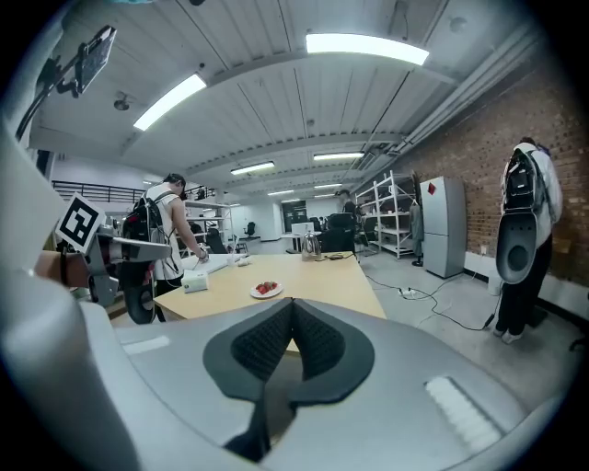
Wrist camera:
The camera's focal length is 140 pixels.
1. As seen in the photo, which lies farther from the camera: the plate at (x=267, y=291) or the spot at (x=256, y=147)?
The spot at (x=256, y=147)
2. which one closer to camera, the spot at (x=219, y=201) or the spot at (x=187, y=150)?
The spot at (x=187, y=150)
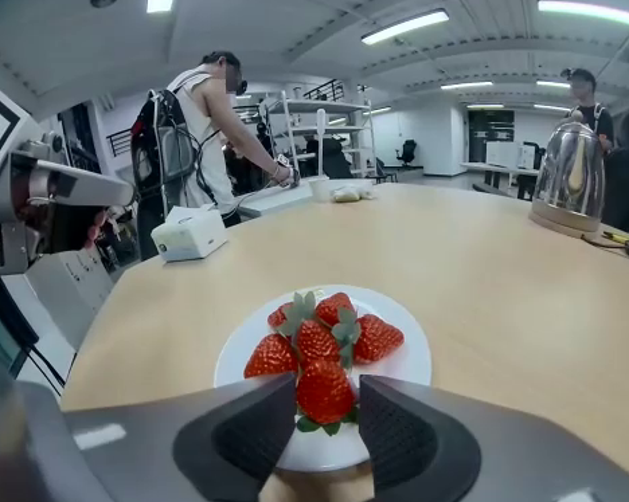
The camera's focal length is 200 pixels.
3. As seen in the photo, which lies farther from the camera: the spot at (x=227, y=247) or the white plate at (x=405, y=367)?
The spot at (x=227, y=247)
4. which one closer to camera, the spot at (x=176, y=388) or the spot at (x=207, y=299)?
The spot at (x=176, y=388)
